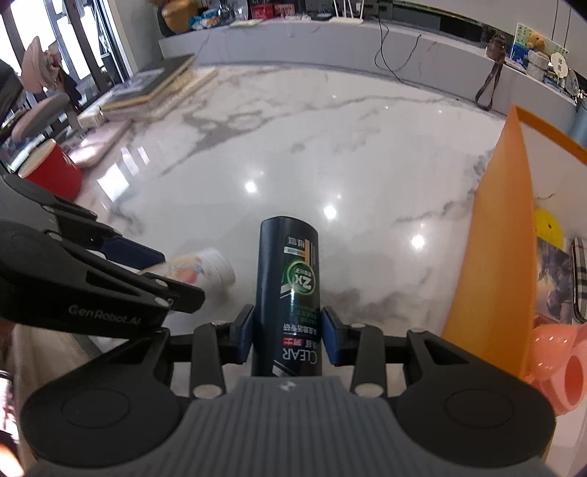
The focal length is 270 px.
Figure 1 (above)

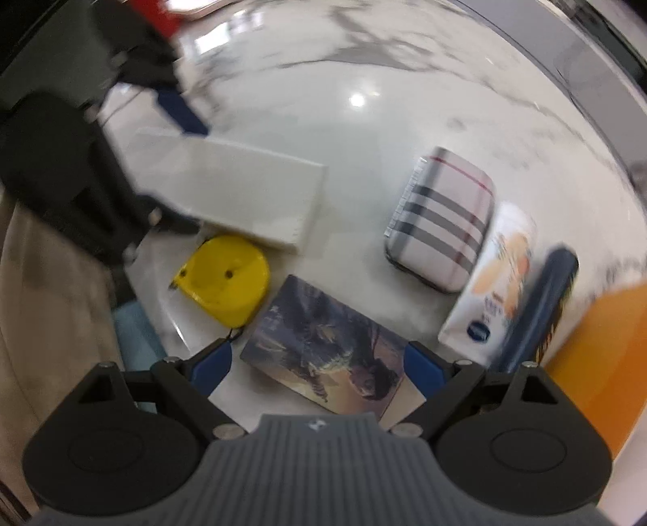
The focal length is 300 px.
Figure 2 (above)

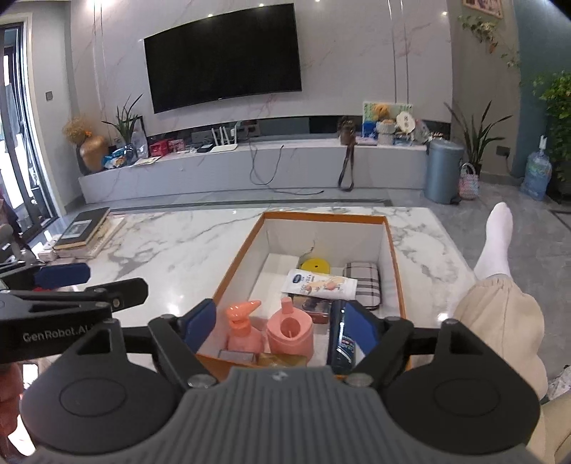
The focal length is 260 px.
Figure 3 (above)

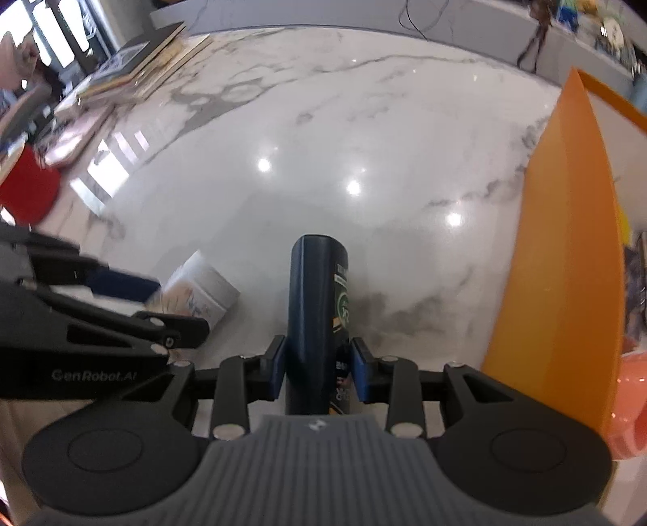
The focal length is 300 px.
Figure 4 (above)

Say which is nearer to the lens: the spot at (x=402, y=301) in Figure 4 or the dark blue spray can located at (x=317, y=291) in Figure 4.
the dark blue spray can located at (x=317, y=291) in Figure 4
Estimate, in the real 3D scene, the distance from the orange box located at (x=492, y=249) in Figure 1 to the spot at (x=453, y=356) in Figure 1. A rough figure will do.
about 12 cm
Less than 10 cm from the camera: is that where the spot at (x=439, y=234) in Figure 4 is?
no
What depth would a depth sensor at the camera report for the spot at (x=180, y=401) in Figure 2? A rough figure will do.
about 7 cm
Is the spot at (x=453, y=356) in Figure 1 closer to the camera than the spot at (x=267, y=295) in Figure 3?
yes
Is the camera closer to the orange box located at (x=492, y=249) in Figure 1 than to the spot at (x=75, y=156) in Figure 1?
yes
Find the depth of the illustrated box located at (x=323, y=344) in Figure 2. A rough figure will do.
about 13 cm
